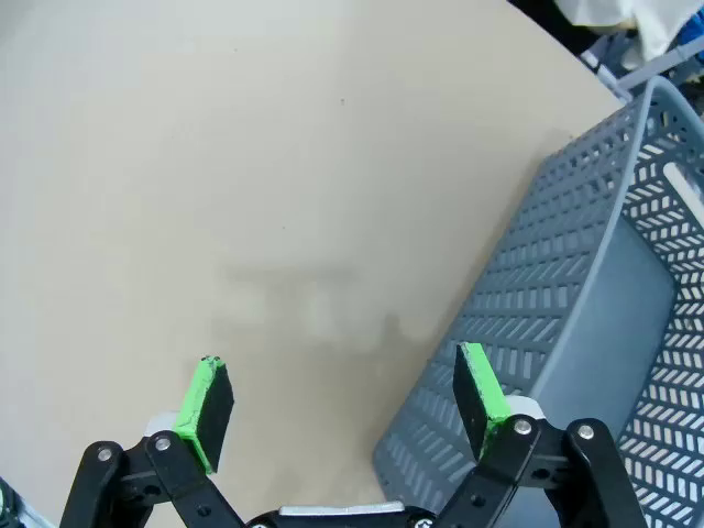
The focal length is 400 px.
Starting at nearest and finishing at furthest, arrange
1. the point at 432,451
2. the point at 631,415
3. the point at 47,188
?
1. the point at 432,451
2. the point at 47,188
3. the point at 631,415

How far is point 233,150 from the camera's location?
9.72 inches

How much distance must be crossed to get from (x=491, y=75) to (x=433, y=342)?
0.214 meters

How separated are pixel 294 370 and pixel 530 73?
303mm

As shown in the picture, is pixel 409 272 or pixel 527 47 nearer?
pixel 409 272

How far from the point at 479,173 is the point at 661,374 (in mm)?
249

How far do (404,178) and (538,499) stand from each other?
10.81 inches

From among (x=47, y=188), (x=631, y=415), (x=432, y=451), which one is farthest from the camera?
(x=631, y=415)

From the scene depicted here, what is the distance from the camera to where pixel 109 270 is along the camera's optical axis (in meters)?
0.228

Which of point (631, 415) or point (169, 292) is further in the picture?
point (631, 415)

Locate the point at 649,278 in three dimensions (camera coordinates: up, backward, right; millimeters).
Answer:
(-4, -302, 274)

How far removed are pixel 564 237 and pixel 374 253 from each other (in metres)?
0.119

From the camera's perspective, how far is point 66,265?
22.2 centimetres

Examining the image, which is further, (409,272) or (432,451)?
(409,272)

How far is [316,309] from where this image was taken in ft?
0.820

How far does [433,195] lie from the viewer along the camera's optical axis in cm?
26.9

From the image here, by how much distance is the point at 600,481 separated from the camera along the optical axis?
74mm

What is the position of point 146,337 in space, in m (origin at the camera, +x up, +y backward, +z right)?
(-0.040, -0.230, -0.130)

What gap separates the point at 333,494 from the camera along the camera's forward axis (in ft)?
0.800

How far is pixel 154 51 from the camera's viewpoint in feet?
0.788

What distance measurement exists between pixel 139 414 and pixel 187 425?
159 mm

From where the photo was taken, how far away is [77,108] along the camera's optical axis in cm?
22.8

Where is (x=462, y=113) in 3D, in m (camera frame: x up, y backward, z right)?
(0.119, -0.277, 0.082)
